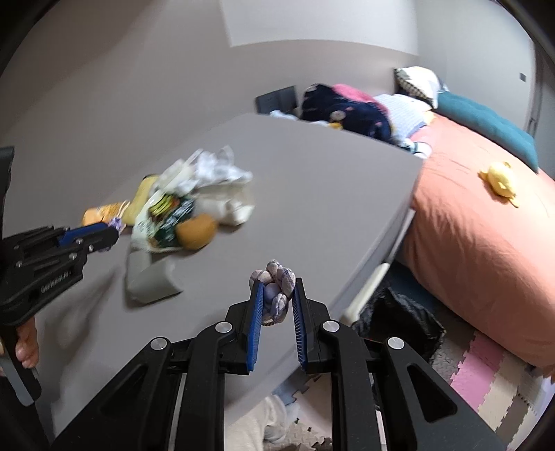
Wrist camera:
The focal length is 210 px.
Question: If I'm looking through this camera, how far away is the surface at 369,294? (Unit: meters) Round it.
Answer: 0.48 m

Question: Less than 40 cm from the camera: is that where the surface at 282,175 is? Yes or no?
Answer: yes

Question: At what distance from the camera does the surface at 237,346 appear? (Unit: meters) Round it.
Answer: 0.07 m

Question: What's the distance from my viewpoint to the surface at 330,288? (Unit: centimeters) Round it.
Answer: 18 cm

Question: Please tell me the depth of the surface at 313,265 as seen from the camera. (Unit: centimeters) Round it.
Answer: 20 cm

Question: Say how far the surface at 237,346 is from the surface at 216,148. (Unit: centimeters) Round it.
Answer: 42 cm

